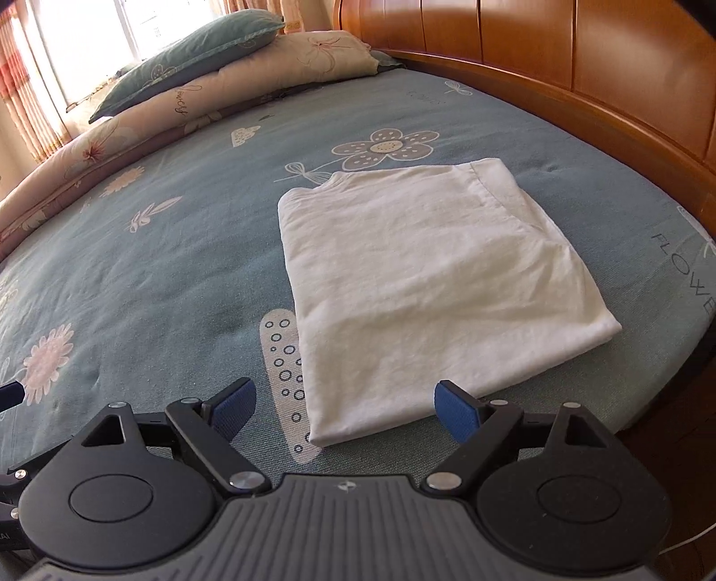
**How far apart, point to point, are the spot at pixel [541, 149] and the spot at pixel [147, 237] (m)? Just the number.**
0.585

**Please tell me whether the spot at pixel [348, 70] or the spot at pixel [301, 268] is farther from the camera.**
spot at pixel [348, 70]

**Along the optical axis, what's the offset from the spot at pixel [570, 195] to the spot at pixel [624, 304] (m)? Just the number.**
-0.091

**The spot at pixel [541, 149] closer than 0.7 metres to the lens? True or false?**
true

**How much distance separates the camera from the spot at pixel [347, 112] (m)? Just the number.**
0.585

